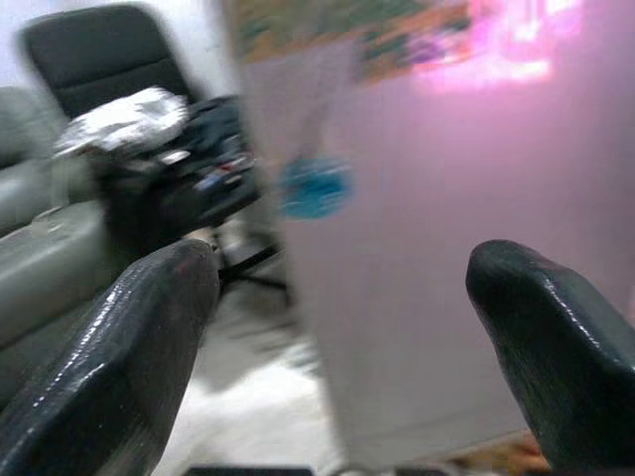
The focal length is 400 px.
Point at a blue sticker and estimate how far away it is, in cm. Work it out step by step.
Position in the image: (316, 183)
Edges: (282, 187), (351, 187)
Size in pixels = 351 - 282 = 69 px
True size: about 7.2 cm
Distance from the camera = focal length * true size / size in pixels = 400 * 7.2 / 69 = 41.7 cm
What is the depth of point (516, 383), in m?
0.083
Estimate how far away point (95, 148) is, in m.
1.041
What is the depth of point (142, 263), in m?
0.079
